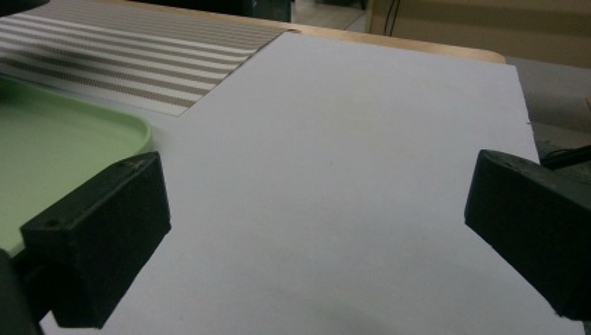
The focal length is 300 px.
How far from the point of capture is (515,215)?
0.075 m

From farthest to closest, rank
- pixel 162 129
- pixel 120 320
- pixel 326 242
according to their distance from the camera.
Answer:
pixel 162 129 > pixel 326 242 > pixel 120 320

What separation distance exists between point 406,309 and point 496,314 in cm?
3.9

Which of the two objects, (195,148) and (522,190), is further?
(195,148)

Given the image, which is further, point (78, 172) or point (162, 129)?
point (162, 129)

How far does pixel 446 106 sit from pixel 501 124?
44mm

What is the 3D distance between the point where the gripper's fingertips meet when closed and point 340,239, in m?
0.062

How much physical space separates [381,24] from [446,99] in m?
1.307

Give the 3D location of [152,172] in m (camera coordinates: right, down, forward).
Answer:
(-0.038, 0.001, 0.081)

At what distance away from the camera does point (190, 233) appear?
16.6 cm

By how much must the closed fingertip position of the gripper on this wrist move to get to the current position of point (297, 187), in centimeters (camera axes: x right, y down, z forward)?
(-0.7, 0.6, 7.9)

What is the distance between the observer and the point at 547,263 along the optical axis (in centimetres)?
6.7

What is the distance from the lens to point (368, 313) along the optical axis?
0.437 feet

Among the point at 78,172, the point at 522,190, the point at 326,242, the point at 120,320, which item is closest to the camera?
the point at 522,190

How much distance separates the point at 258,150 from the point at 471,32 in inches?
56.66

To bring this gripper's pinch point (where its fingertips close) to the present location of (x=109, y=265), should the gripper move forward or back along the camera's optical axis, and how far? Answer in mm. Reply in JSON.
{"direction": "back", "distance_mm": 48}

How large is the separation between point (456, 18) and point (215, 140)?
1432 mm

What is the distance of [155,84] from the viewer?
296 millimetres

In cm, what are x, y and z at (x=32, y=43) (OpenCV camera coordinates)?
(-32.5, -15.3, 37.3)

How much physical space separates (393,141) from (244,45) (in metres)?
0.238

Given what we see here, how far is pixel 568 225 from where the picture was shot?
0.206 ft

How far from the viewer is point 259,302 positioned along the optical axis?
137mm

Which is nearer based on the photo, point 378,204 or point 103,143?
point 378,204

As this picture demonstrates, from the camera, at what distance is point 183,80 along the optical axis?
0.302 metres

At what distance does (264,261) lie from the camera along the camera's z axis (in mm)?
153

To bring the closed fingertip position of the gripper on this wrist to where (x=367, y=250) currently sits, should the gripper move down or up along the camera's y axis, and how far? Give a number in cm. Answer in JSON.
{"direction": "down", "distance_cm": 3.7}

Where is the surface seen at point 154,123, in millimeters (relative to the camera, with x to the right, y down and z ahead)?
(-115, -36, 246)
